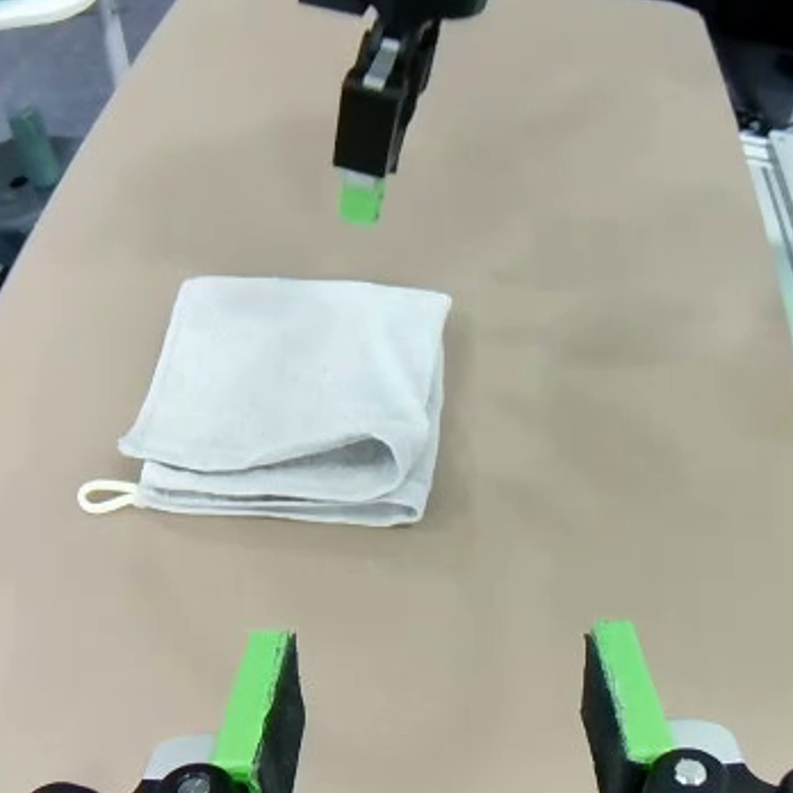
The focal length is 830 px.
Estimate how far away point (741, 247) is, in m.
0.620
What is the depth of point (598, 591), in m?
0.461
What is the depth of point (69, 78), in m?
2.210
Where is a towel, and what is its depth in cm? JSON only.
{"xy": [295, 397], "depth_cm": 52.0}
